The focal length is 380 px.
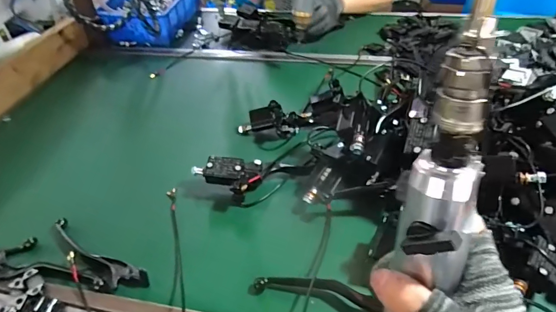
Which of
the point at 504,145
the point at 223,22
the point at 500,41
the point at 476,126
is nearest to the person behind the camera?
the point at 476,126

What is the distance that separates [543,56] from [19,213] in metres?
0.987

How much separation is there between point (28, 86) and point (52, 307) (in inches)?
23.64

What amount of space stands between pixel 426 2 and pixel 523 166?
7.718 feet

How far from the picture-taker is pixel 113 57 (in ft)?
3.120

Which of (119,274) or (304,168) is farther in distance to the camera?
(304,168)

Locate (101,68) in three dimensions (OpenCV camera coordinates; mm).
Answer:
(-436, -216, 926)

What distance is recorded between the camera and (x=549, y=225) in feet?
1.469

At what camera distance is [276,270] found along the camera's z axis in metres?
0.495

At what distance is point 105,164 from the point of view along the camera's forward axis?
65.1 centimetres

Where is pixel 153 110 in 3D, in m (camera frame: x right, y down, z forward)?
(-0.259, -0.094, 0.776)

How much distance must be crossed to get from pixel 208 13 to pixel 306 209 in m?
0.820

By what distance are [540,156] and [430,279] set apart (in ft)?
1.263

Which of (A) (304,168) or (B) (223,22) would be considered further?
(B) (223,22)

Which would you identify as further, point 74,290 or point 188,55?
point 188,55

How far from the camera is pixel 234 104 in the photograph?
76.5cm

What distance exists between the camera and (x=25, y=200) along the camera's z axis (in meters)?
0.599

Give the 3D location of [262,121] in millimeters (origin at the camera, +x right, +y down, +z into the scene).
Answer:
(-27, -60, 657)

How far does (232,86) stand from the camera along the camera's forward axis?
0.815m

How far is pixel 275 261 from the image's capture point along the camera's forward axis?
0.504 meters

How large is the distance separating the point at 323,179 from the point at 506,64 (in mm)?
496

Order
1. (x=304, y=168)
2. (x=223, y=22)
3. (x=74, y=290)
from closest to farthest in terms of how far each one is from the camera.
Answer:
(x=74, y=290) < (x=304, y=168) < (x=223, y=22)

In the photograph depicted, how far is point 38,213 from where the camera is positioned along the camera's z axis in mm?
579
